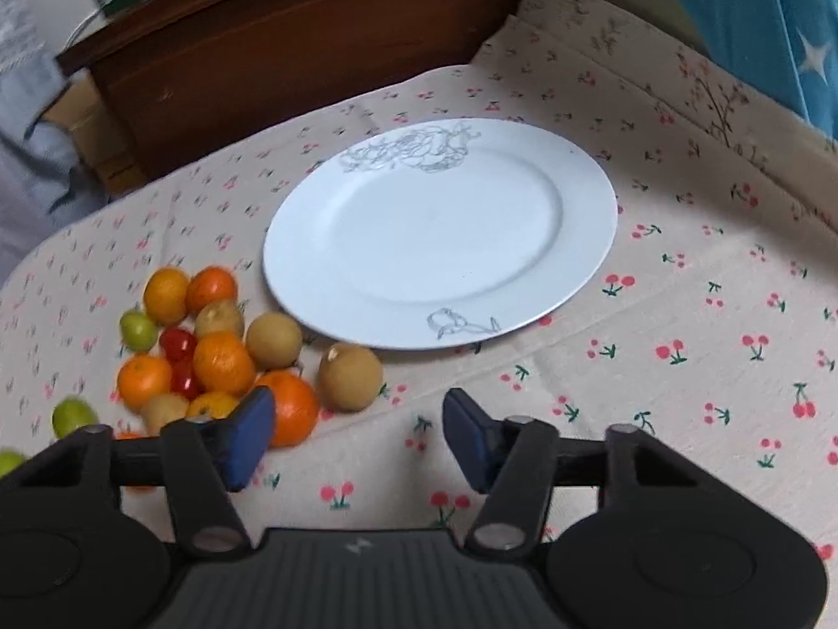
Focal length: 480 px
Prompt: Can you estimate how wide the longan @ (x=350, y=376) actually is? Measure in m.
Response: approx. 0.029 meters

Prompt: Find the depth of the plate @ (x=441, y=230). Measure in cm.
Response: approx. 27.3 centimeters

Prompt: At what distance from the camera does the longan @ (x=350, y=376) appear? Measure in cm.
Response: approx. 19.6 centimeters

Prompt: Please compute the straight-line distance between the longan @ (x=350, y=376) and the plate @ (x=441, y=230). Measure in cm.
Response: approx. 11.5 centimeters

